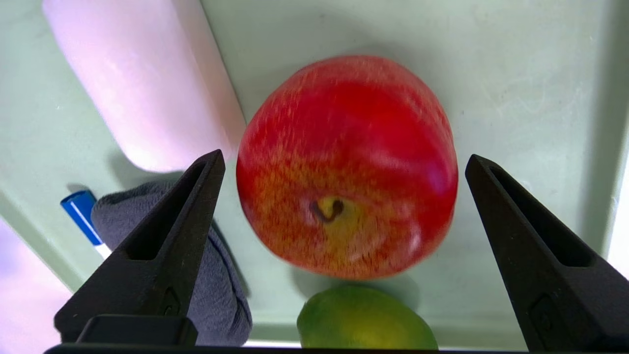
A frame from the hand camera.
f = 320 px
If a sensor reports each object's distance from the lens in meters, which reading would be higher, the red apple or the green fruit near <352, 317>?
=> The green fruit.
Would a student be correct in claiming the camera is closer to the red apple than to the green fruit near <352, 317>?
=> Yes.
